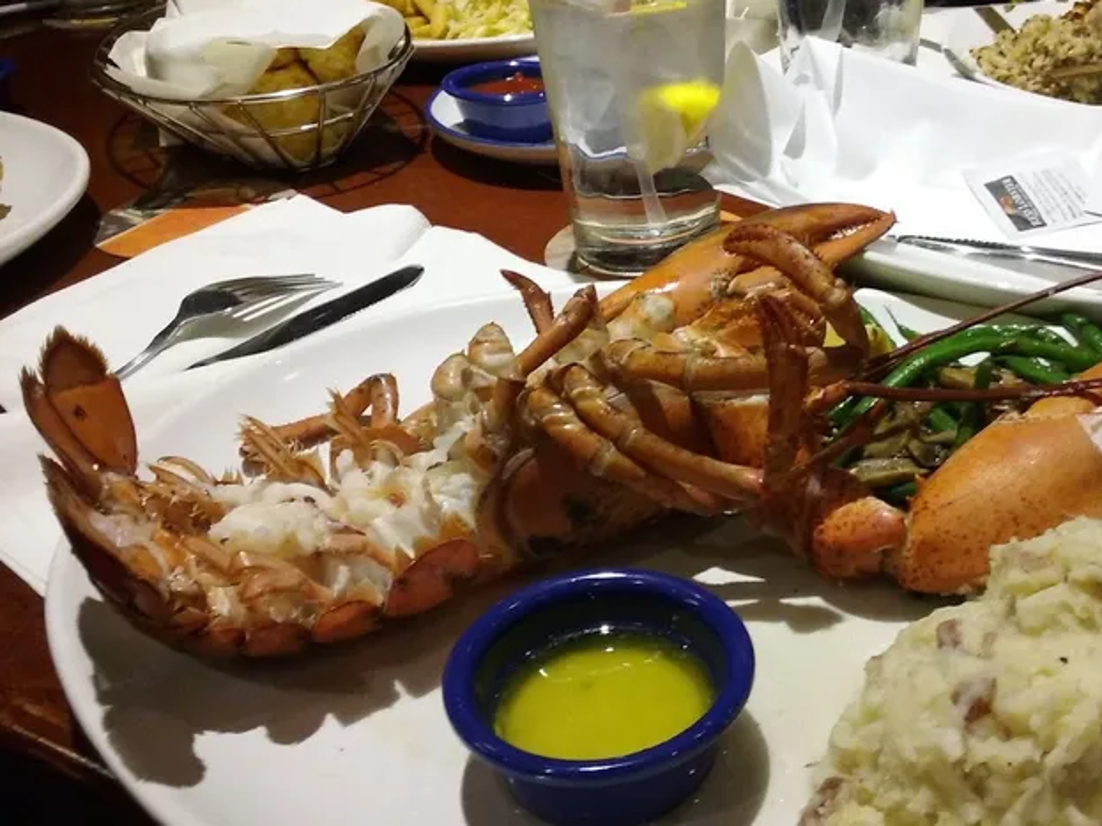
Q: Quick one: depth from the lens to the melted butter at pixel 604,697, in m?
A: 0.406 meters
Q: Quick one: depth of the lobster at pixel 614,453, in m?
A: 0.442 meters
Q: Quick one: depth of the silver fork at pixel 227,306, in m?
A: 0.571 meters
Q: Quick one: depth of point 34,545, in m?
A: 0.451 meters
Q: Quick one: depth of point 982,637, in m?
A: 0.379 meters
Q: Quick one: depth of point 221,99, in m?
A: 0.691 meters
